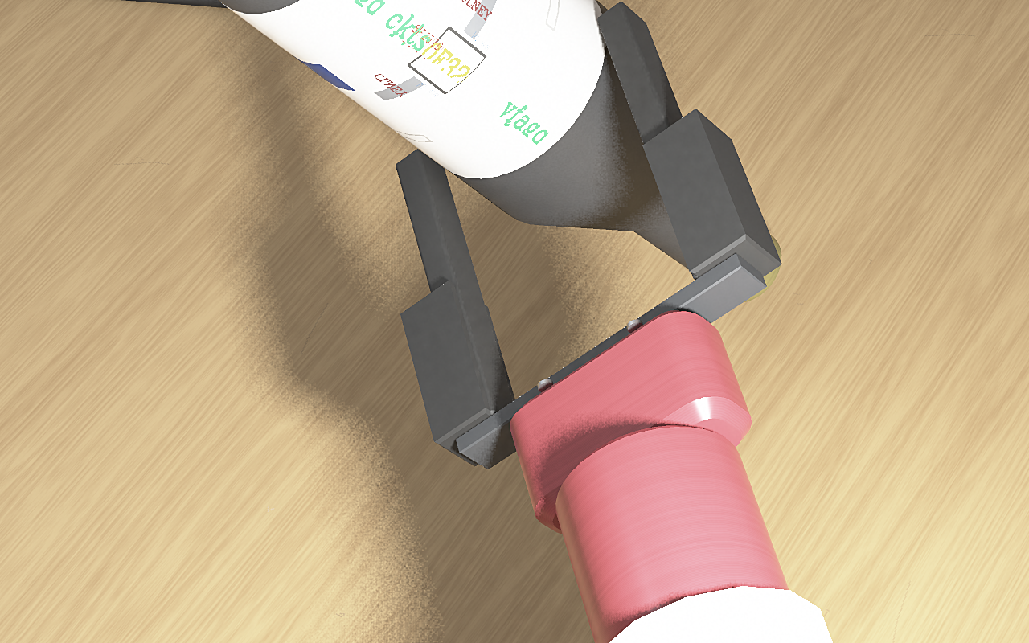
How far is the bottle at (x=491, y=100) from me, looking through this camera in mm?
767 mm.
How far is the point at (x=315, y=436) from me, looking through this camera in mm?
884 mm.
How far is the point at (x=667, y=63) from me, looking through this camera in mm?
1018 mm.
